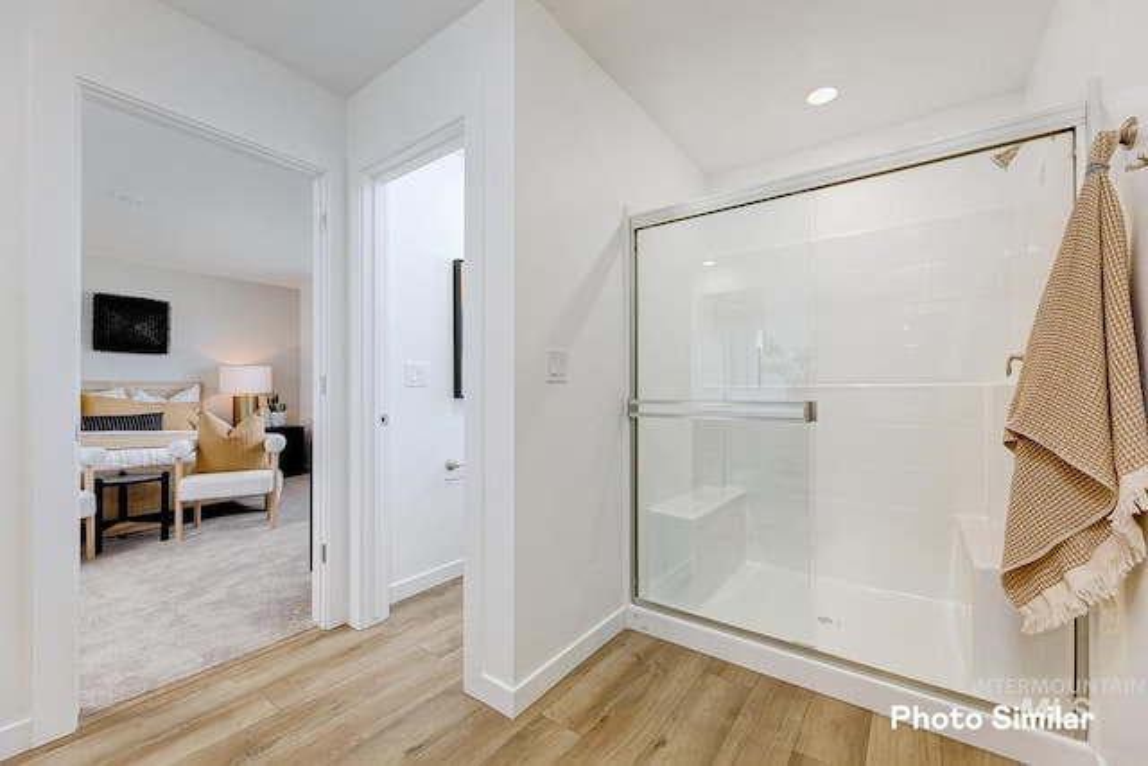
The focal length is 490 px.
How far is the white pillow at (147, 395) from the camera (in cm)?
503.5
